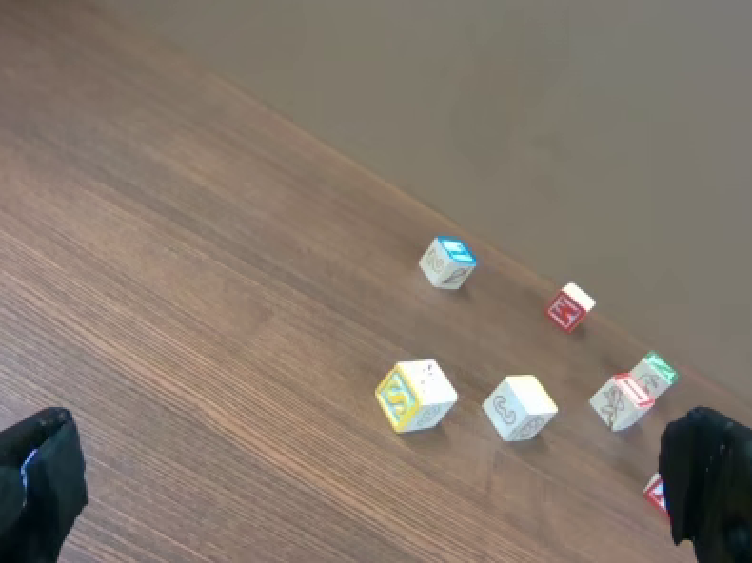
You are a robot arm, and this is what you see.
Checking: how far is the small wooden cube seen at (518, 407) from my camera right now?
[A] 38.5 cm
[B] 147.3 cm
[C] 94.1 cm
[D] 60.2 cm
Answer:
[A] 38.5 cm
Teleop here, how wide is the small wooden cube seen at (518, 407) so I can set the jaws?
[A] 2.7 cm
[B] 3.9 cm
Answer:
[B] 3.9 cm
